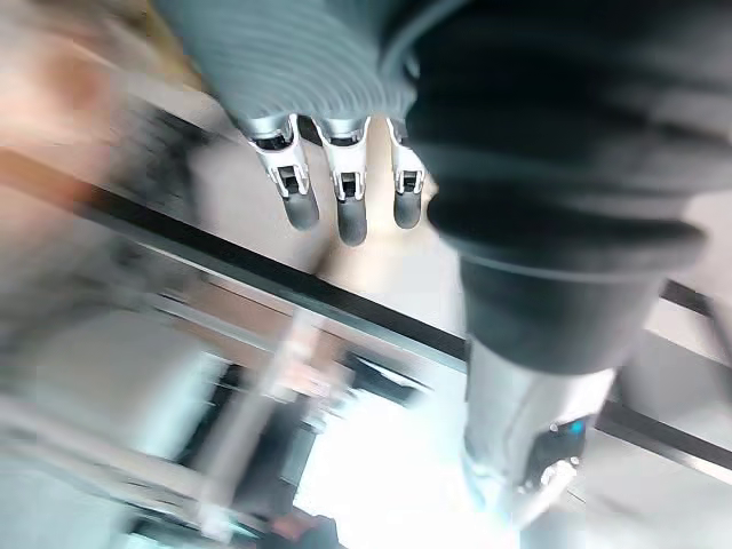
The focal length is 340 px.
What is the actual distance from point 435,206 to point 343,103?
29mm

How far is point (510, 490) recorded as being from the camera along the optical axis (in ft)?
0.234

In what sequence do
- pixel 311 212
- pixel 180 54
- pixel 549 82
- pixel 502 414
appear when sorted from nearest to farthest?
pixel 549 82 < pixel 502 414 < pixel 311 212 < pixel 180 54

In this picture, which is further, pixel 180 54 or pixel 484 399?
pixel 180 54

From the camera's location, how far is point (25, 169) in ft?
0.956

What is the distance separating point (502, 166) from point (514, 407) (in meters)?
0.043

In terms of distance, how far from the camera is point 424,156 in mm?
61

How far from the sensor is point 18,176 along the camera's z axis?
291 mm

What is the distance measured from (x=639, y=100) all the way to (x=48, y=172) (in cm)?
41.1

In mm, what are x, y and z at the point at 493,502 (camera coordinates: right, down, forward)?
(26, 49, 77)

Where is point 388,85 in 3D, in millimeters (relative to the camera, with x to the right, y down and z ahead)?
(2, -35, 61)

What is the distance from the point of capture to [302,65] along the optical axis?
6.1 centimetres

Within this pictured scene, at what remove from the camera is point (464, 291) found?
0.205 feet

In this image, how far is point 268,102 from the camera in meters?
0.075

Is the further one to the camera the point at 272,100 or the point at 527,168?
the point at 272,100

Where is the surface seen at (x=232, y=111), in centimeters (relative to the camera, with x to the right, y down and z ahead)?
(-3.5, -4.1, 8.2)

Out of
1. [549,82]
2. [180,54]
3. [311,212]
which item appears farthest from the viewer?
[180,54]

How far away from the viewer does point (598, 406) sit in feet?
0.208

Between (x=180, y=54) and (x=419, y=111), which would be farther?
(x=180, y=54)

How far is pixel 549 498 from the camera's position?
72mm

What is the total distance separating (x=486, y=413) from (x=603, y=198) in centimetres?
4.4

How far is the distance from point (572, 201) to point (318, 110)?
55 mm

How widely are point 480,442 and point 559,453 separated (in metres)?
0.014
